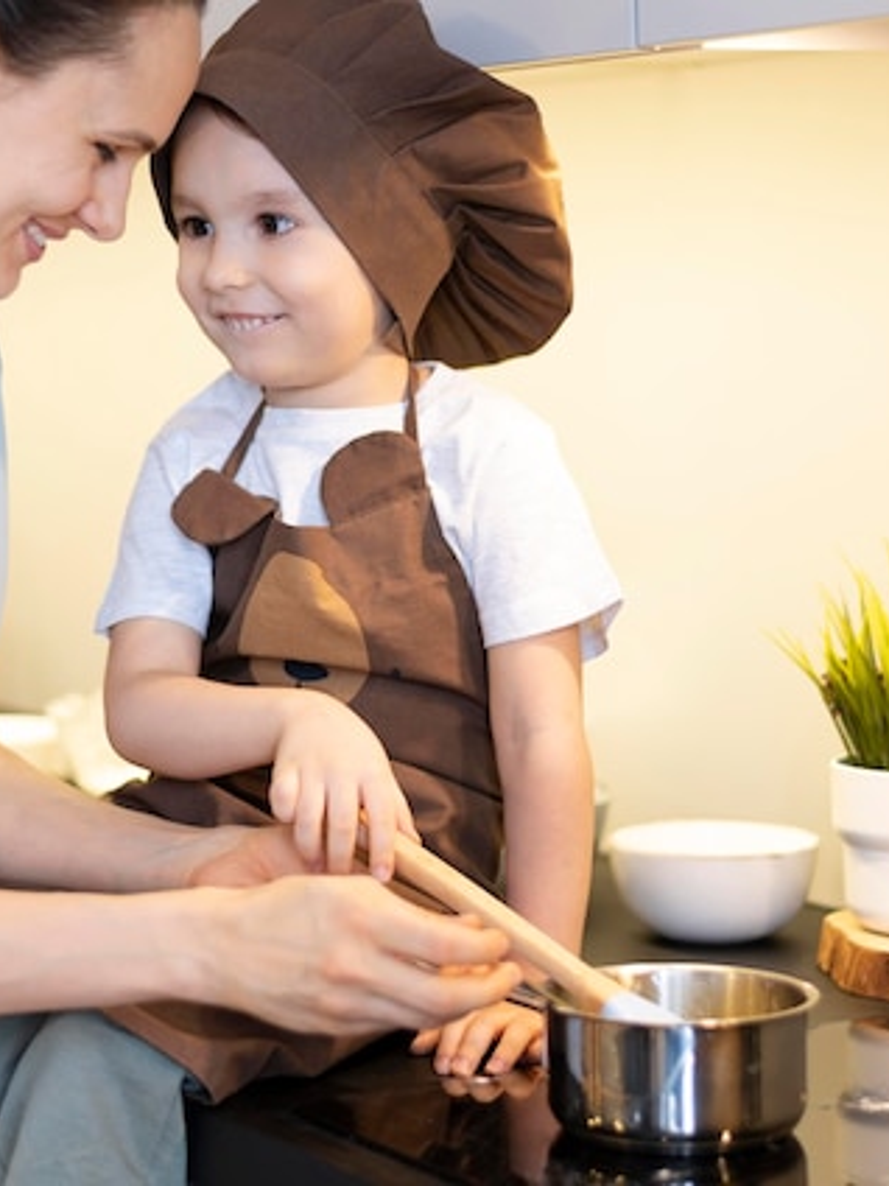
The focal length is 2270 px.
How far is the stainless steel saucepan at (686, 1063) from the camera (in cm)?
105.4
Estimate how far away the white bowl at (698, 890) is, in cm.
151.2
